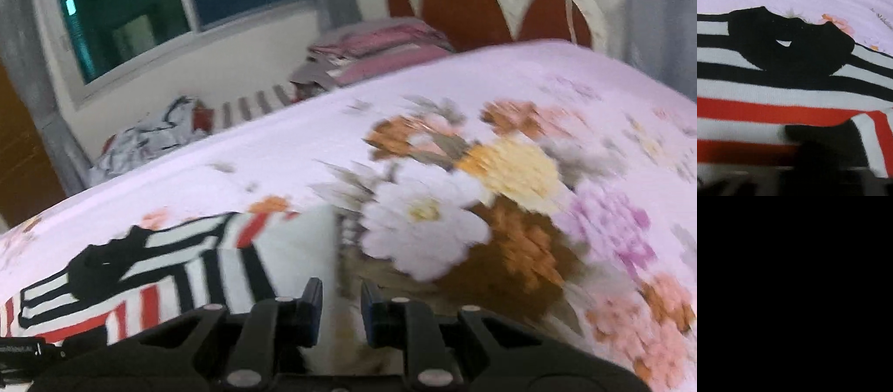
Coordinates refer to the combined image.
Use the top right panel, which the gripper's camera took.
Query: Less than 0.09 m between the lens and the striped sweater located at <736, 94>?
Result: Nope.
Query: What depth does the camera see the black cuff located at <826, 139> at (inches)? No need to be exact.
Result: Around 7 in.
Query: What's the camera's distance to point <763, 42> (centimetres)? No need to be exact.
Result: Around 22 cm.
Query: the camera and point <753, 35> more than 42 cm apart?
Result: Nope.
